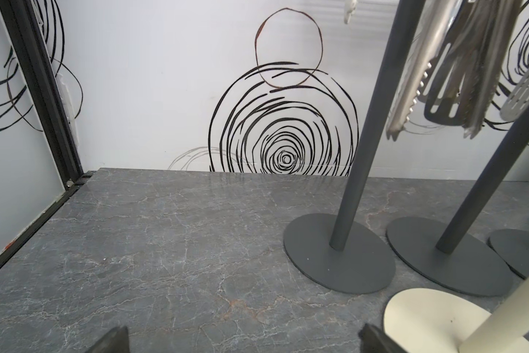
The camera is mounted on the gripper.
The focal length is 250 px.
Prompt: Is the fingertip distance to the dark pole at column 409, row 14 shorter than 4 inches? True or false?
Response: false

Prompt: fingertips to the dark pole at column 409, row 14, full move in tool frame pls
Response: 5.2 inches to the right, 4.7 inches up, 6.7 inches forward

